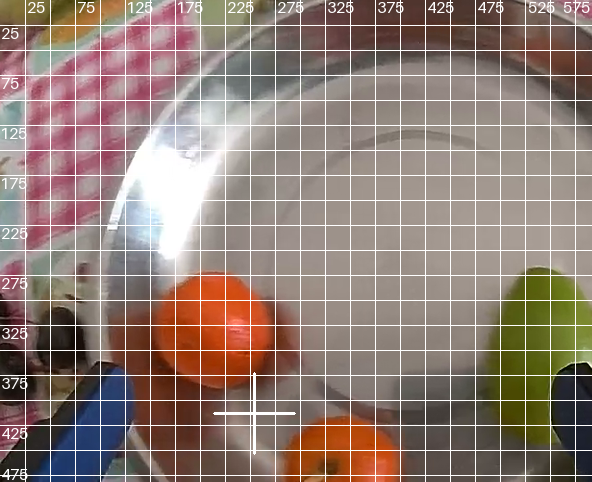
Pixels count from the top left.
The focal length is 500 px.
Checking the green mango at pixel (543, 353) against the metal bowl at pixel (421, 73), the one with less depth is the green mango.
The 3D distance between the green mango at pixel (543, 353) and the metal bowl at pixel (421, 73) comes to 127 mm.
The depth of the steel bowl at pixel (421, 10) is 185 mm.
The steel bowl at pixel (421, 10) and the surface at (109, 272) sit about 163 mm from each other.
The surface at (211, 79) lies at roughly 196 mm from the camera.
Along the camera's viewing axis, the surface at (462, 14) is 179 mm out.
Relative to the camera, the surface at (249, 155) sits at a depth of 209 mm.
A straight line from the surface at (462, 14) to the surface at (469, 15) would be 3 mm long.
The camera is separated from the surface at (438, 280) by 172 mm.
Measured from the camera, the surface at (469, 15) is 178 mm away.
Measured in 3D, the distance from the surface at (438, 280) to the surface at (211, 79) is 121 mm.
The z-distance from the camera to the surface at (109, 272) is 178 mm.
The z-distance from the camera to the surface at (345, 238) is 187 mm.
